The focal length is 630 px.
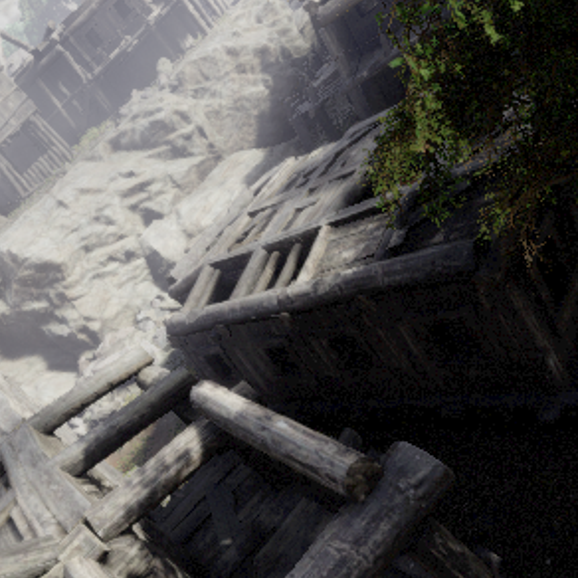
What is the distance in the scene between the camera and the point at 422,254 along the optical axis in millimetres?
10372

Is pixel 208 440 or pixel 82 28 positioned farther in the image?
pixel 82 28

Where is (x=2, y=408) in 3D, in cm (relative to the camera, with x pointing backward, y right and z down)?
(-1224, -586, 242)

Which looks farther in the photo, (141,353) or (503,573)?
(141,353)

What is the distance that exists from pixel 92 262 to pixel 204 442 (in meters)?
21.0

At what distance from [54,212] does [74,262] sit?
2745 millimetres

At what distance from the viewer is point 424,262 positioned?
10.3 meters

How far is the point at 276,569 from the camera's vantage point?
848 cm

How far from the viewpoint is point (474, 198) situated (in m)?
11.2

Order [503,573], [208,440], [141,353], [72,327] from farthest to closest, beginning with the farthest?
[72,327] > [141,353] > [503,573] > [208,440]

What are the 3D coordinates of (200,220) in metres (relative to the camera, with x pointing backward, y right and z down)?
(-26.22, -3.62, -2.59)

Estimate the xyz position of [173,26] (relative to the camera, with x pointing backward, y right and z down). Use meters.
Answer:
(-41.17, -7.16, -15.25)

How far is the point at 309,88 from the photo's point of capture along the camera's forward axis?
24.4 m

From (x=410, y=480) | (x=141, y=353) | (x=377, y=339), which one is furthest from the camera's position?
(x=377, y=339)

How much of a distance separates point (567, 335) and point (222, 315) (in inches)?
272

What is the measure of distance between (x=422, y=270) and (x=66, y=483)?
6220mm

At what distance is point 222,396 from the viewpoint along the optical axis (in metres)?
6.68

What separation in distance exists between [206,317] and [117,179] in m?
15.5

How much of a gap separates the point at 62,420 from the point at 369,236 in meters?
6.72

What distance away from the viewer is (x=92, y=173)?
94.0 ft

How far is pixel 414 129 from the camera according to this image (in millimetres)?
8499

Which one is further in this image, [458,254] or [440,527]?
[458,254]

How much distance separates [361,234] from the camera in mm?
13098
